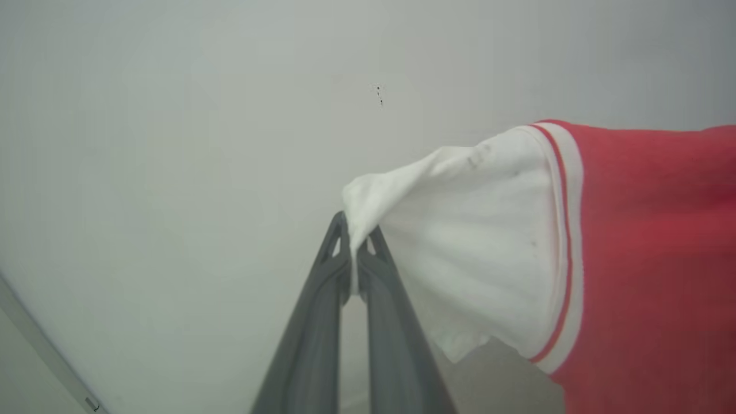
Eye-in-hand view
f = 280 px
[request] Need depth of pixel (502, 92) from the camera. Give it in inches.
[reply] ~22.2 inches.
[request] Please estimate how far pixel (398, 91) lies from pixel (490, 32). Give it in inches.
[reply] ~8.5 inches.
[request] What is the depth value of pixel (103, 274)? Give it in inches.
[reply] ~20.5 inches.
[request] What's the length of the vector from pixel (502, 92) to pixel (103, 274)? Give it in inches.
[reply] ~34.0 inches.
